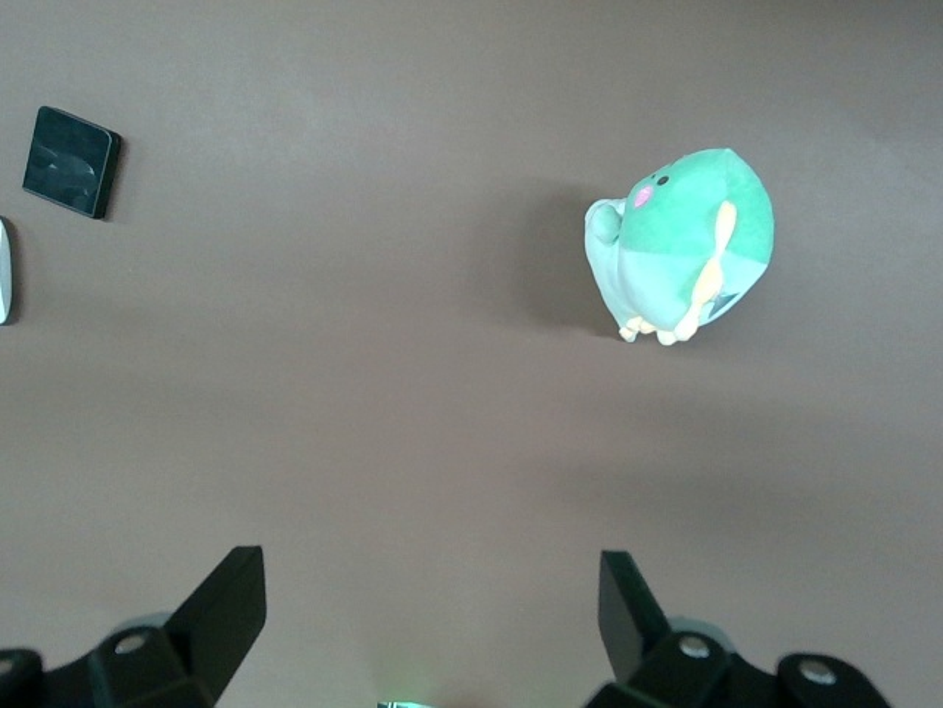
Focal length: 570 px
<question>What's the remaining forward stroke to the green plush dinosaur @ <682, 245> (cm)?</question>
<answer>Approx. 23 cm</answer>
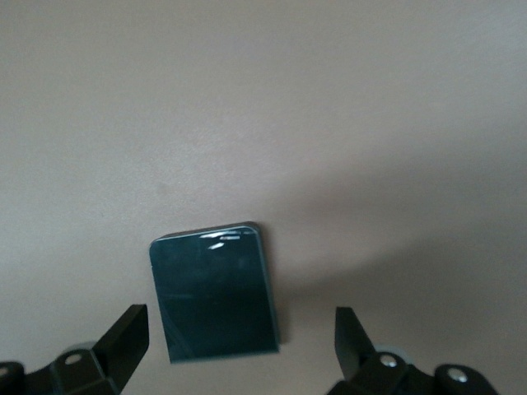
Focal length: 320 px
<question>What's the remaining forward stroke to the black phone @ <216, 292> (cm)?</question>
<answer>Approx. 4 cm</answer>
